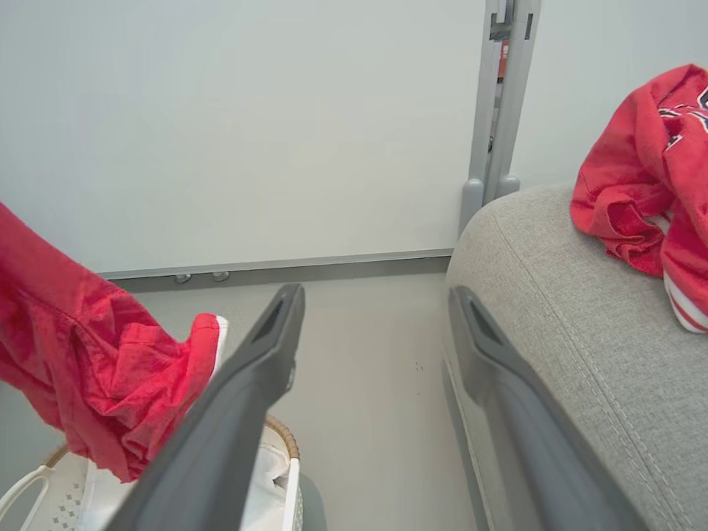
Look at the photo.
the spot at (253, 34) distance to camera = 58.2 centimeters
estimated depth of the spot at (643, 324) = 23.5 centimeters
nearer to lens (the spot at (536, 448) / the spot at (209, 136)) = The spot at (536, 448)
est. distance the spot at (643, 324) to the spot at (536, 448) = 24.3 centimeters
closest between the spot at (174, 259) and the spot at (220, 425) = The spot at (220, 425)
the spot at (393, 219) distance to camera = 76.3 centimeters
